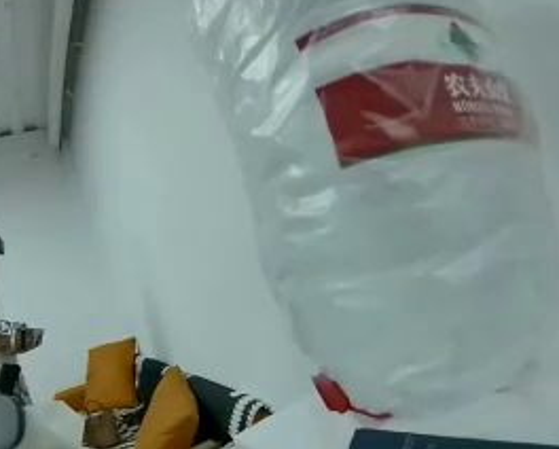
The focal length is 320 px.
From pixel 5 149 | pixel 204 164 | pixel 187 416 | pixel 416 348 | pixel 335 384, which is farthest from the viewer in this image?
pixel 5 149

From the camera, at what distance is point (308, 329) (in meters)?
0.28

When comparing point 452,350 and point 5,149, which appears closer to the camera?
point 452,350

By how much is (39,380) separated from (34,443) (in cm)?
293.6

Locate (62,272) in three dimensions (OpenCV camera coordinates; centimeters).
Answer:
(-183.6, 29.2, 236.2)

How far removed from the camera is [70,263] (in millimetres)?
2423

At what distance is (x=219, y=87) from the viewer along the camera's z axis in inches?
12.81

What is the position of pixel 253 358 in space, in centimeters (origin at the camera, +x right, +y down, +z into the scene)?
(-6.3, 36.6, 84.2)

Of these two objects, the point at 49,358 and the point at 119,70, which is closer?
the point at 119,70

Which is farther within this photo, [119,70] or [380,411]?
[119,70]

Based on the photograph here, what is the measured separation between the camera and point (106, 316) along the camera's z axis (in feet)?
7.92

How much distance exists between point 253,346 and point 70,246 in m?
2.38

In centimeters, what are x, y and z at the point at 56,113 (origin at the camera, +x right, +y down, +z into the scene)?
(-166.5, -102.6, 228.8)

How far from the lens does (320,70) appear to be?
226 millimetres

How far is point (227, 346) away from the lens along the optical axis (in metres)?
0.95

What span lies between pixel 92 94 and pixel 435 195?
214.7 centimetres

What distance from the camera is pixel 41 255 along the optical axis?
230.7cm

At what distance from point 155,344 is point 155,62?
1.32 metres

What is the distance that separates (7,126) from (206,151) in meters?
2.63

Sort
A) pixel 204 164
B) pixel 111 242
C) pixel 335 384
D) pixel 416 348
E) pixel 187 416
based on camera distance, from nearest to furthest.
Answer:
pixel 416 348 < pixel 335 384 < pixel 187 416 < pixel 204 164 < pixel 111 242

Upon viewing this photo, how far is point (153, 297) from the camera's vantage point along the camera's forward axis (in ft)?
4.75

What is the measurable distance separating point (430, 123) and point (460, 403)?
0.653ft

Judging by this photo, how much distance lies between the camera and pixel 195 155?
96.8 cm
